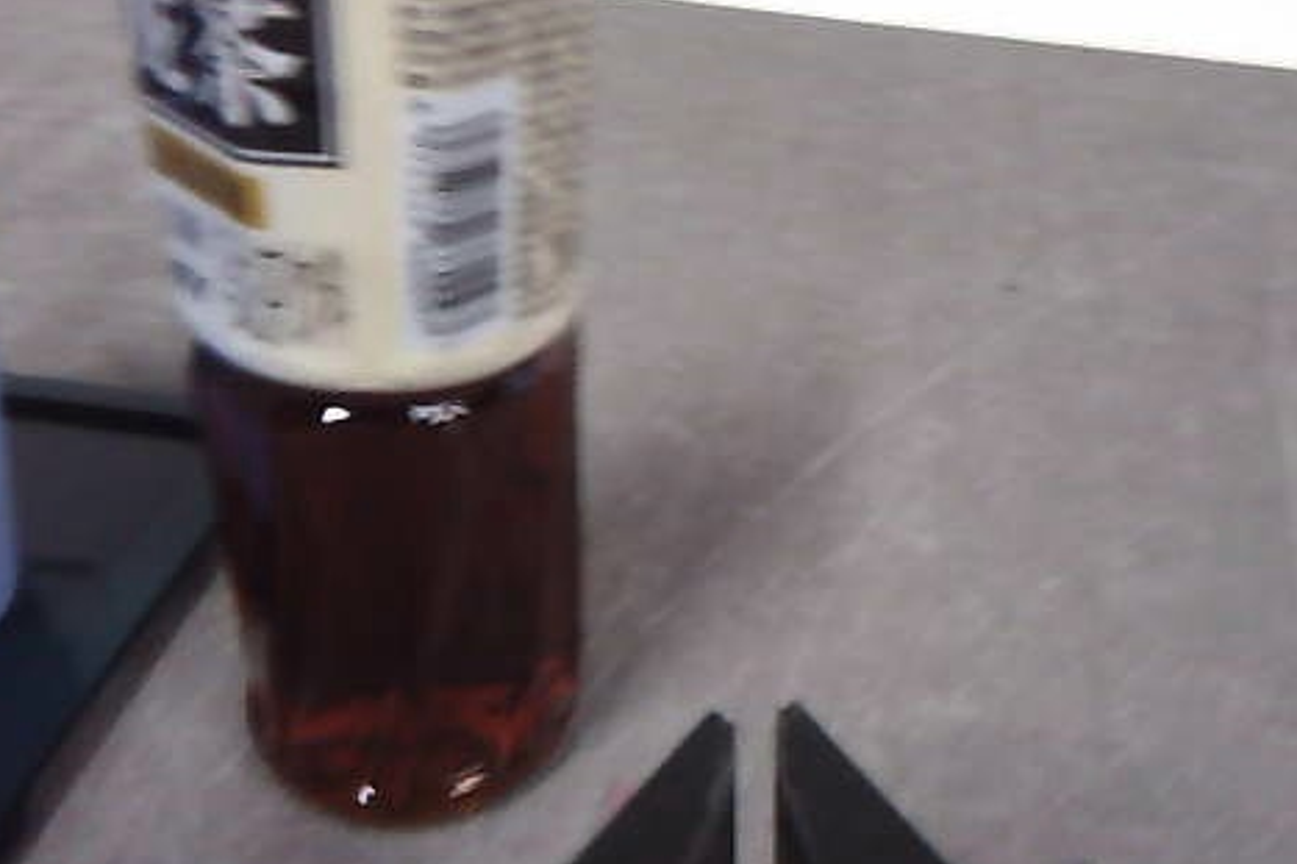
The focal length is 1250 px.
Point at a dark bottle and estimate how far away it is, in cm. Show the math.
Position in the image: (381, 320)
Opposite edges: (178, 310), (577, 303)
Size in the image = sqrt((577 - 178)^2 + (310 - 303)^2) = 399 px
Actual size ≈ 5.9 cm
Distance = focal length * actual size / size in the image = 1250 * 5.9 / 399 = 18.5 cm
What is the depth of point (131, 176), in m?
0.444
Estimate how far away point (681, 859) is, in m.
0.091
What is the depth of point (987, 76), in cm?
62.5
